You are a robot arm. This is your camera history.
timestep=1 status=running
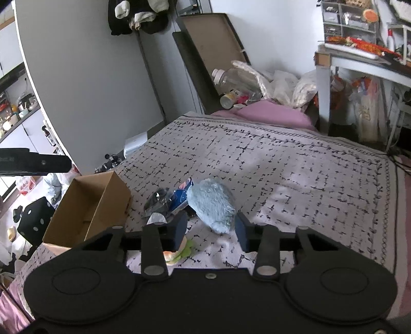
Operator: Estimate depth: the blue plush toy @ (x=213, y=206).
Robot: roughly 29.4 cm
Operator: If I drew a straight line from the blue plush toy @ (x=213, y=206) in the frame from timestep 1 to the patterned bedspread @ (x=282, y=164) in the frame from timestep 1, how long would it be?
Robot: roughly 19.9 cm
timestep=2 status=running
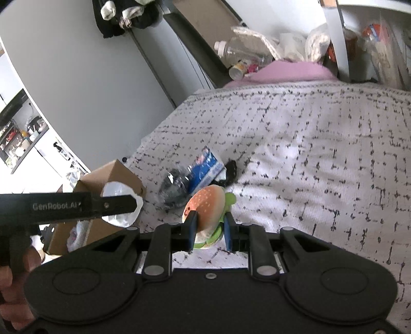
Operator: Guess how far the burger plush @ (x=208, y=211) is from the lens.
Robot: roughly 13.5 cm
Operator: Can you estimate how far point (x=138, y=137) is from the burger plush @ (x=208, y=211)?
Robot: roughly 144.9 cm
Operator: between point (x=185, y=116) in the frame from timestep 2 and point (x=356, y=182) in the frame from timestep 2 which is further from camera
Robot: point (x=185, y=116) in the frame from timestep 2
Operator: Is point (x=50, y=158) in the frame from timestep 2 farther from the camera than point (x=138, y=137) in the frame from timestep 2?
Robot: yes
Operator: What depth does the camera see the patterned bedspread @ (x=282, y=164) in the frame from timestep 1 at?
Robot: roughly 40.2 cm
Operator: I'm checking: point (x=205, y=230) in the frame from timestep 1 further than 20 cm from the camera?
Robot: yes
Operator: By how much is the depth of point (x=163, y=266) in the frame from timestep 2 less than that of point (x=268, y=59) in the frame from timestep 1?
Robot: 78.1 cm
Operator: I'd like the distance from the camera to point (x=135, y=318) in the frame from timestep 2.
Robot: roughly 3.5 cm
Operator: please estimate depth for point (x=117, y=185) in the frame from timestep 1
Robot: roughly 37.8 cm
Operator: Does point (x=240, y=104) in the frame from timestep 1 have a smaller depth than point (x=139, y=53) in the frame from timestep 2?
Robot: yes
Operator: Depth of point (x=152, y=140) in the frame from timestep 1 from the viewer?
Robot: roughly 61.9 cm
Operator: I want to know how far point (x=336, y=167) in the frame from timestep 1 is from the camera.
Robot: roughly 35.5 cm
